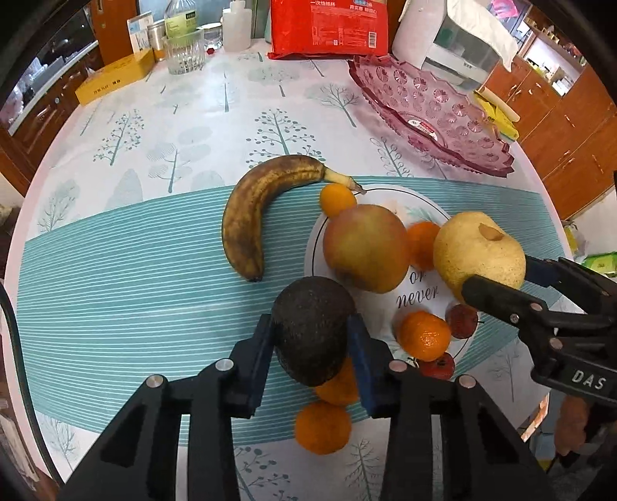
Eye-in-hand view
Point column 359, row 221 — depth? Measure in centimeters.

Around 14.7 centimetres

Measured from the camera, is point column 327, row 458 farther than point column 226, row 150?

No

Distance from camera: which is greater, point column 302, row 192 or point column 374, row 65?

Point column 374, row 65

